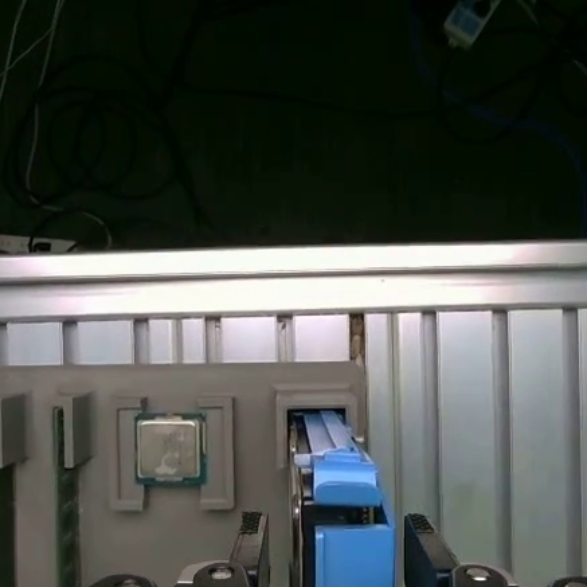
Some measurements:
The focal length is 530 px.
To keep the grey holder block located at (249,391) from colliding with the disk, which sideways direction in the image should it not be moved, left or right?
right
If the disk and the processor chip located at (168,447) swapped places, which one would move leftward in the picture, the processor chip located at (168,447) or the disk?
the disk
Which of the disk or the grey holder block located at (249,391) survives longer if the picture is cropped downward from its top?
the disk
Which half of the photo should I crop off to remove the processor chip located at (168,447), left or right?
left
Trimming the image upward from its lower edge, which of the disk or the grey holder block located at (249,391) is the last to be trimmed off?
the grey holder block
